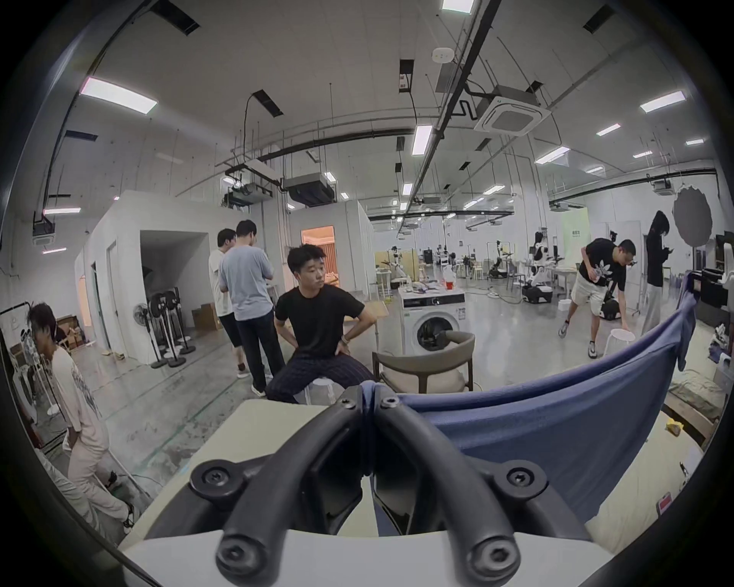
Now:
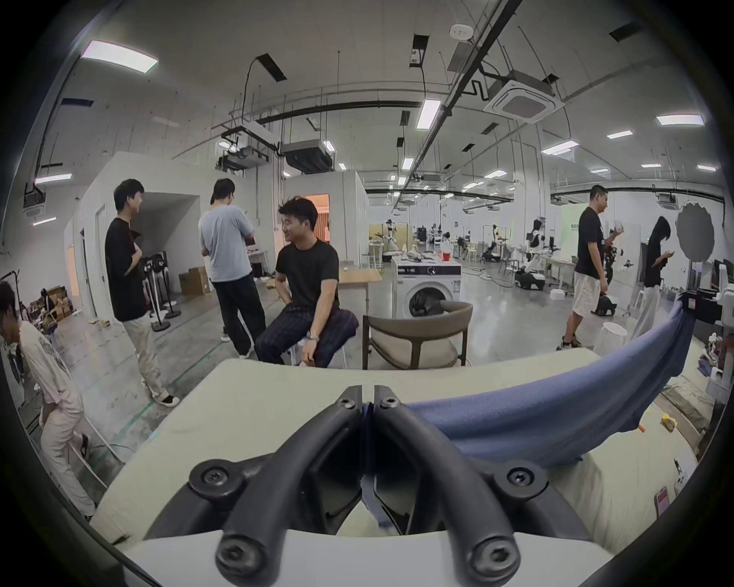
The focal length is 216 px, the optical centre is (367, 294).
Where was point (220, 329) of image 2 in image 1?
[235, 366]
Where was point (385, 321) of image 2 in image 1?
[393, 358]
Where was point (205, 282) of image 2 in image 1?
[217, 317]
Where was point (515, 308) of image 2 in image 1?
[525, 325]
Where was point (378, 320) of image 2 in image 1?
[386, 357]
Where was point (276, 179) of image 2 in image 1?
[281, 213]
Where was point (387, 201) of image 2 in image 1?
[392, 226]
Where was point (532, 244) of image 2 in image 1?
[536, 258]
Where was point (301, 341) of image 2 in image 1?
[313, 381]
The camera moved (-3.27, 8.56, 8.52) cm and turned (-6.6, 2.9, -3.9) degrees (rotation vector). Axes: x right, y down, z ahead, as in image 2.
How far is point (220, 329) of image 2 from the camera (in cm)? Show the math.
Same point in image 1: (235, 366)
Lens distortion: too large to triangulate
Depth by eye ≈ 246.7 cm
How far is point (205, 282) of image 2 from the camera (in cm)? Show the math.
Same point in image 1: (217, 317)
Lens distortion: too large to triangulate
Depth by eye ≈ 418.3 cm
